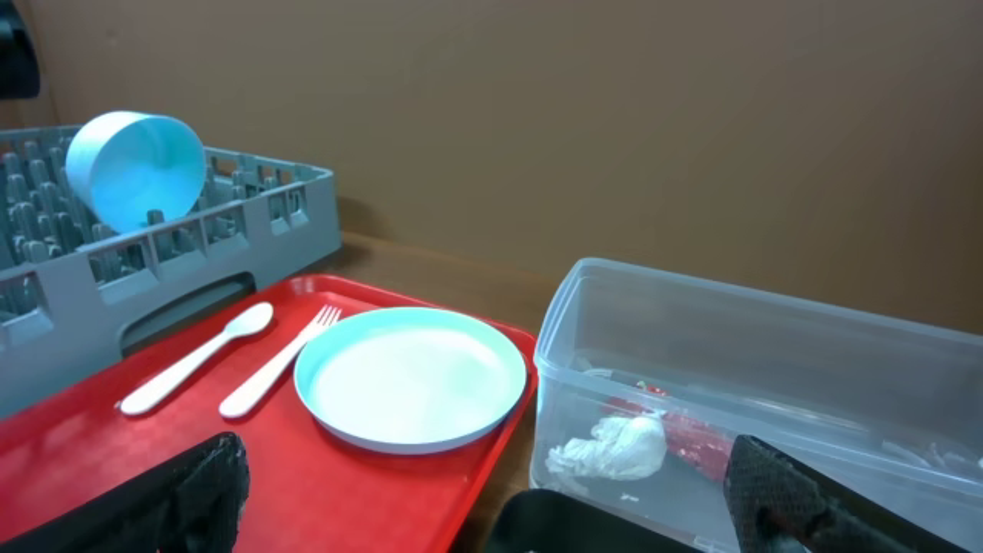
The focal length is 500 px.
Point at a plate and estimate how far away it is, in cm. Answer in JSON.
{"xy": [410, 374], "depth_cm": 41.9}
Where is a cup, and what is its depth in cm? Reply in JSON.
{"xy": [134, 160], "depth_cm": 45.9}
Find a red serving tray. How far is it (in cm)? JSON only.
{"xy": [343, 498], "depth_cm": 30.2}
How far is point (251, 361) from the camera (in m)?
0.415
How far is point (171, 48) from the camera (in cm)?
71.0
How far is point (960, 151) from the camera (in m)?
0.440
